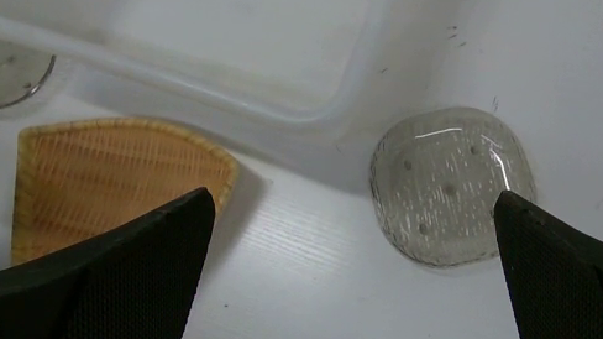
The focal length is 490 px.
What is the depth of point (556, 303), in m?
0.099
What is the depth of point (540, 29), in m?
0.509
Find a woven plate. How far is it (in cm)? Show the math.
Pixel: (114, 184)
Edges: (13, 198), (221, 147)
Apparent size = √((221 - 13)² + (198 - 147)²) = 214 px
Actual size ≈ 20.5 cm
Distance from the camera = focal length · actual size / apparent size = 490 · 20.5 / 214 = 46.9 cm
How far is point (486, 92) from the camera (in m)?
0.488
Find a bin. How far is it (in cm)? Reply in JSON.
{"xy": [274, 11], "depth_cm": 54.2}
